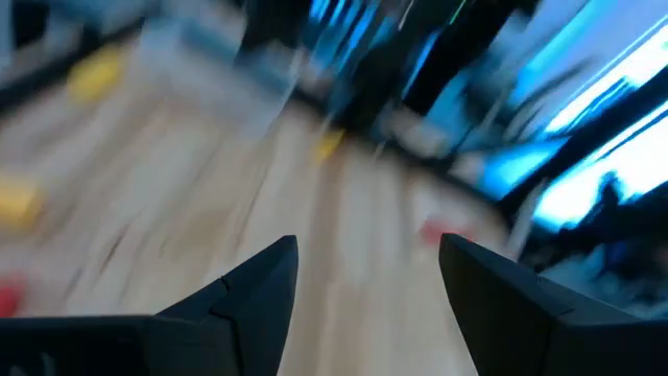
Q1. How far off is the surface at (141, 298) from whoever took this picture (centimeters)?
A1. 27.9 cm

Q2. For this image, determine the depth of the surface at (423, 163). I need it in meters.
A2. 0.664 m

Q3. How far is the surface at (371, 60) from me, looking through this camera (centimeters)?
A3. 54.1 cm

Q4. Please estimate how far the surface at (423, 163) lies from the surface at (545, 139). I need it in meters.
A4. 0.223 m

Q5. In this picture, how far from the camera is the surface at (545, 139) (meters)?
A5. 0.617 m

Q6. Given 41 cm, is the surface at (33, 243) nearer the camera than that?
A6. yes

